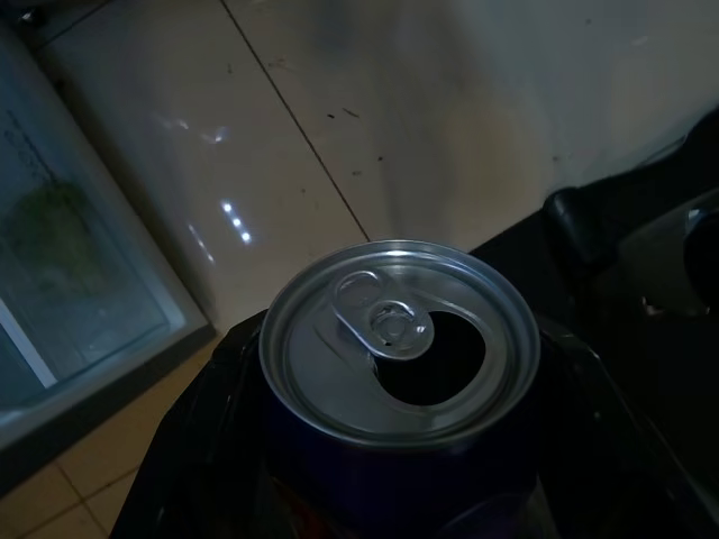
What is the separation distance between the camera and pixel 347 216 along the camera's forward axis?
64.9 centimetres

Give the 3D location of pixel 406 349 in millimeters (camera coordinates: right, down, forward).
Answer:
(8, 13, 74)

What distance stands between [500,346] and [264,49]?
665 mm

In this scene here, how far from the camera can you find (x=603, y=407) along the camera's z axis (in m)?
0.07

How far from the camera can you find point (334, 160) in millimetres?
644

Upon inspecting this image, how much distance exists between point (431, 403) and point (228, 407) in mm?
31

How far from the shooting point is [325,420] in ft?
0.22

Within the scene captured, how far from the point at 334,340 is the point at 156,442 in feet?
0.10

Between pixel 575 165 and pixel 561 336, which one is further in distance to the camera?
pixel 575 165

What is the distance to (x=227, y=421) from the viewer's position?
0.07 metres

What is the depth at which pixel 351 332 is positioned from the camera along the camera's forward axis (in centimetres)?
7.7

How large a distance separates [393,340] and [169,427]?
0.04 metres

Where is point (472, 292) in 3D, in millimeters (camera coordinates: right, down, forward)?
(20, 4, 82)

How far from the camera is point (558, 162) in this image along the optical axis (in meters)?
0.65

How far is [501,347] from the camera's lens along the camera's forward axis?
7.4 cm

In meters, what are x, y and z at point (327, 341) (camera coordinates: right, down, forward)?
(-0.006, 0.012, 0.077)

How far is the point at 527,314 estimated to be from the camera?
3.09 inches

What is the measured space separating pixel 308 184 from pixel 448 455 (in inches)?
23.92

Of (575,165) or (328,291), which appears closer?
(328,291)

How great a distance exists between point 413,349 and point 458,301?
0.01 metres
